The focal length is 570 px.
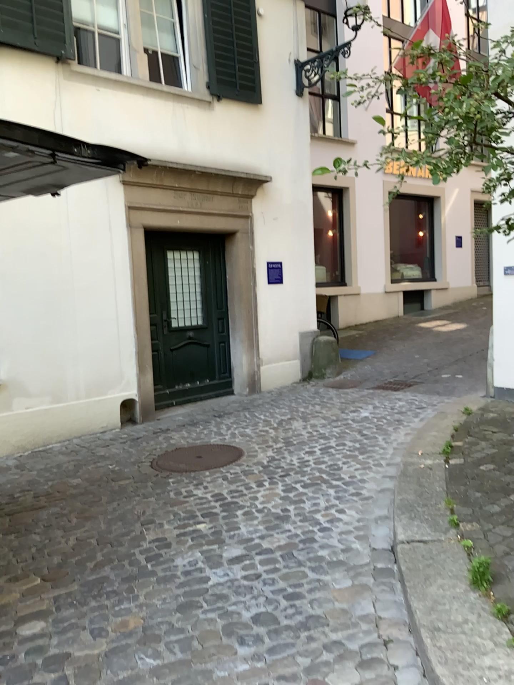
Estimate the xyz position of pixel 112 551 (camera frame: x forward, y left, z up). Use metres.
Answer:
(2.94, 0.75, -1.09)

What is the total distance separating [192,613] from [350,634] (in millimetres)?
643

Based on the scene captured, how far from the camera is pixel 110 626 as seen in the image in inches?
89.9

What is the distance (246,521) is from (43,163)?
7.09 feet

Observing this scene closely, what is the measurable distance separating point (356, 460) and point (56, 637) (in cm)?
243

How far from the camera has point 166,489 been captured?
378 cm

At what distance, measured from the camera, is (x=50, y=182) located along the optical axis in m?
3.00

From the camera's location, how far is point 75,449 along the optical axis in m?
4.95

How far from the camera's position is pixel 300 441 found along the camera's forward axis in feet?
15.3

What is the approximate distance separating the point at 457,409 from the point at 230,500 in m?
2.42

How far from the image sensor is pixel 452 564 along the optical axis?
96.0 inches

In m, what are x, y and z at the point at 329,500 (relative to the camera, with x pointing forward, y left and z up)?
(3.44, -0.43, -0.97)

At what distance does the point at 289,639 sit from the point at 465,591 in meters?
0.71

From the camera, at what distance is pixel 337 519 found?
318 cm

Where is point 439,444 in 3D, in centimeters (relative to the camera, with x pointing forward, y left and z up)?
(404, -128, -74)

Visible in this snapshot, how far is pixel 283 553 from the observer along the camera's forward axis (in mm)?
2809

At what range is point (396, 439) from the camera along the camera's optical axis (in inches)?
177
